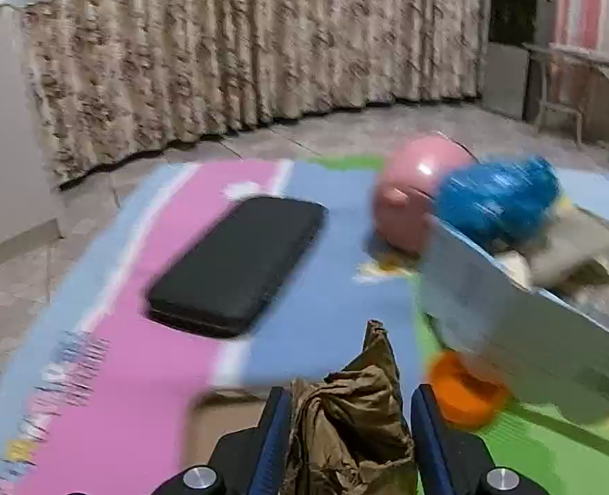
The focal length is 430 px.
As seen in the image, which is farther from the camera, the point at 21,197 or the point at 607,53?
the point at 607,53

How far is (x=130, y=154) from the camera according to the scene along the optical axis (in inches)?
87.66

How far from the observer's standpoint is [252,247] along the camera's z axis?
301 millimetres

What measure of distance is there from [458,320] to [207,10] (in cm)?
216.9

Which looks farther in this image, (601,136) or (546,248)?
(601,136)

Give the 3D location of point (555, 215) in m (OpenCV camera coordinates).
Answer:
(0.172, -0.026, 0.260)

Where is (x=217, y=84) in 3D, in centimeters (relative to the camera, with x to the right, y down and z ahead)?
(-46.8, -85.9, 212.0)

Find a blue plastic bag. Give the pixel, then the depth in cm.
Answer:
(494, 196), 22.6 cm

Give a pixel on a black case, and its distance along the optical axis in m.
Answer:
(238, 274), 0.274 m

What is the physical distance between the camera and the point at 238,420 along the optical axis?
0.621ft

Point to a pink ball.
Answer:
[413,193]

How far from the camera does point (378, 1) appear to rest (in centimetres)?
228.6

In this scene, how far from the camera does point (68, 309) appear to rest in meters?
0.273

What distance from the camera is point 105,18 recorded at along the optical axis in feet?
5.514

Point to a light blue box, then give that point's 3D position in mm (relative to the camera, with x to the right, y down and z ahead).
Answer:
(530,324), at (104, 34, 176)

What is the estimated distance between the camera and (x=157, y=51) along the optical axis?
6.244 ft

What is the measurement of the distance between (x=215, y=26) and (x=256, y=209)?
1979 millimetres

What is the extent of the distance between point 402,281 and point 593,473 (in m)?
0.170

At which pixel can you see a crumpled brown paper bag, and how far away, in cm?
(349,440), 10.1 cm

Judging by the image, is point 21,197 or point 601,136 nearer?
point 21,197

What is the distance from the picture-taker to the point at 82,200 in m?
1.755

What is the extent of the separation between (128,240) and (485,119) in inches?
103.46
